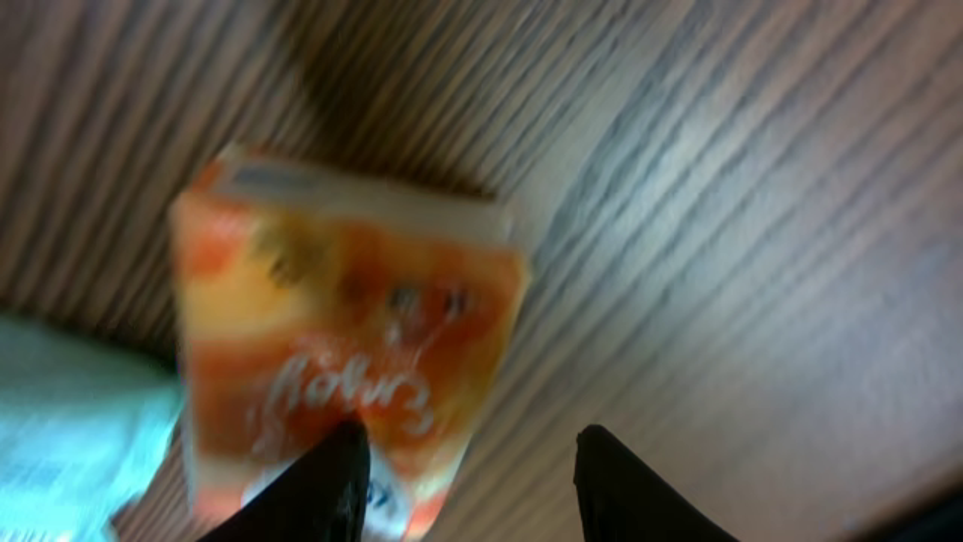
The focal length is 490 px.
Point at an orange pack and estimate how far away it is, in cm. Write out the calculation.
Location: (346, 331)
Endpoints: (178, 325), (489, 392)
Span in the image = sqrt((489 - 178)**2 + (392 - 325)**2) = 318 px
True span ~ 5.1 cm
Distance = focal length * true span / span in the image = 490 * 5.1 / 318 = 7.9 cm
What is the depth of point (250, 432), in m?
0.084
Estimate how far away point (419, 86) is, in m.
0.083
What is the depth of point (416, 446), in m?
0.089
